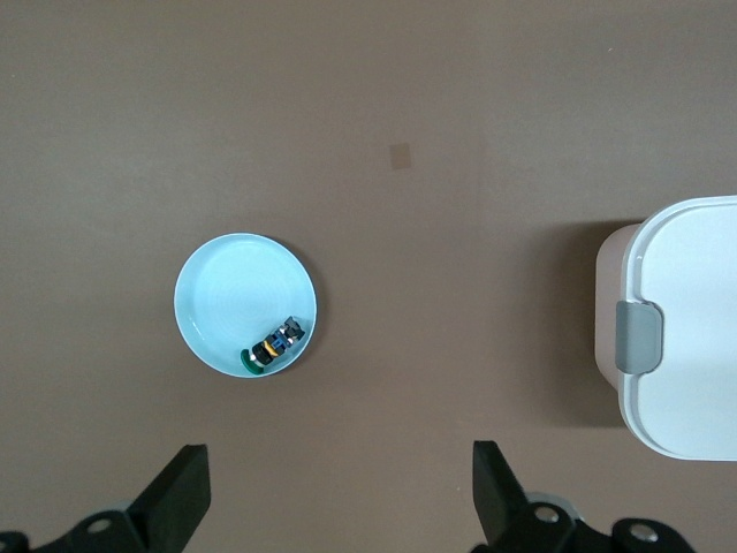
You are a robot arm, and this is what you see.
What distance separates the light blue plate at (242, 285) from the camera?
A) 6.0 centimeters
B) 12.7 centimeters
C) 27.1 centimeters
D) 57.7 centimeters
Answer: D)
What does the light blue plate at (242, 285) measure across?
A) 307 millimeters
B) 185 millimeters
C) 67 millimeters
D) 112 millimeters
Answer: B)
